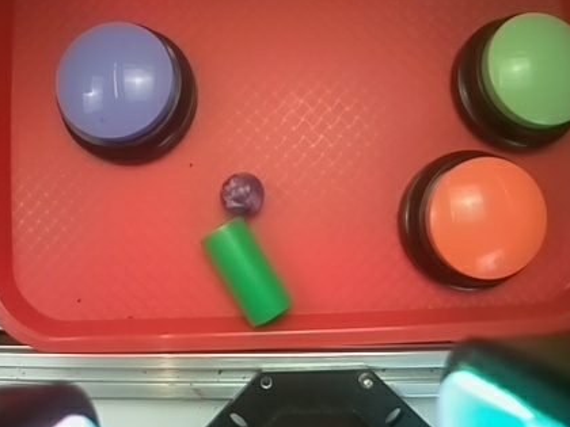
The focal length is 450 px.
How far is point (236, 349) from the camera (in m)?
0.276
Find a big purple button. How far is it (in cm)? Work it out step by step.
Position in the image: (120, 84)
Edges: (124, 22), (124, 160)
Size in the image = 160 - 22 = 138 px
Actual size ≈ 8.0 cm
Distance = focal length * actual size / size in the image = 450 * 8.0 / 138 = 26.1 cm
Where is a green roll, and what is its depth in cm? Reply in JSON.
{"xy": [243, 273], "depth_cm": 26.1}
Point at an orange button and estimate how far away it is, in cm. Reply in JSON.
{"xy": [485, 217], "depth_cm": 25.5}
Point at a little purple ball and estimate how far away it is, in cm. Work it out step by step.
Position in the image: (240, 193)
Edges: (242, 172), (242, 216)
Size in the image = 216 - 172 = 44 px
Actual size ≈ 2.6 cm
Distance = focal length * actual size / size in the image = 450 * 2.6 / 44 = 26.6 cm
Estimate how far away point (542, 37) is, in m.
0.260
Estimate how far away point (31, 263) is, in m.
0.283
